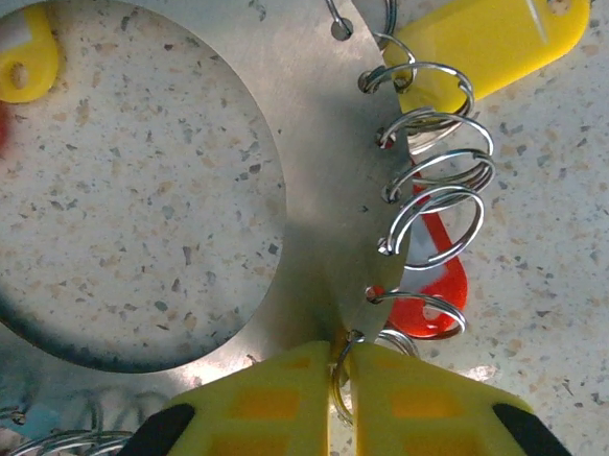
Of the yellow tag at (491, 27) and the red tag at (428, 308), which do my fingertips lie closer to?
The red tag.
